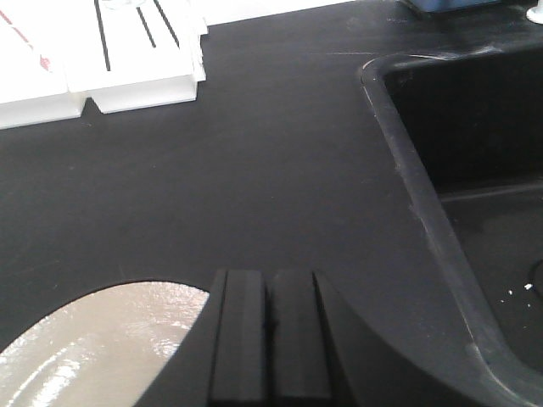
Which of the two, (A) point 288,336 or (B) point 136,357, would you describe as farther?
(B) point 136,357

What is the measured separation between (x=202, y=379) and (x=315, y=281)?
0.042 m

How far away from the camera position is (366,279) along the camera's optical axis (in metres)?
0.356

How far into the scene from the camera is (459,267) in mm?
349

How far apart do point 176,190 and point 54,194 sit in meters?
0.143

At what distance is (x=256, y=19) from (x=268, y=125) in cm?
28.2

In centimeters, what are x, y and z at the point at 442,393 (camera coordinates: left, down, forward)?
(-2.7, 3.2, 6.7)

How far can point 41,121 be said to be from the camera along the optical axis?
57.3cm

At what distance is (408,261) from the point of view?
1.186 feet

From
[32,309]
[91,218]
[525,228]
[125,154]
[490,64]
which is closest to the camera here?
[32,309]

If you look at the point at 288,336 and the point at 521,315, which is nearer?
the point at 288,336

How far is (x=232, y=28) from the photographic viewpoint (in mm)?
691

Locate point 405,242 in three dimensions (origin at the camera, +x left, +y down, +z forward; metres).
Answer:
(-0.118, 0.046, 0.374)

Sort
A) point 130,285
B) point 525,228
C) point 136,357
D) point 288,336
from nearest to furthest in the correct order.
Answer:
point 288,336 < point 136,357 < point 130,285 < point 525,228

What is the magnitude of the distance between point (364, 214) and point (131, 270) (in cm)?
22.3

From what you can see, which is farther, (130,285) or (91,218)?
(91,218)

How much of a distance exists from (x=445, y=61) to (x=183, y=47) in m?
0.337

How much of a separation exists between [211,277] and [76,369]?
0.404 feet

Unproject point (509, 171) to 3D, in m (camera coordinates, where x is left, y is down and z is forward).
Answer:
(-0.395, -0.032, 0.711)

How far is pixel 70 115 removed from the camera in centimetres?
57.0

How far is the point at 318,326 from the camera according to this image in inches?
3.65

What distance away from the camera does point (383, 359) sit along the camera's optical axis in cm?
7.7

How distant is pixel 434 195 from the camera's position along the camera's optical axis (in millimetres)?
404
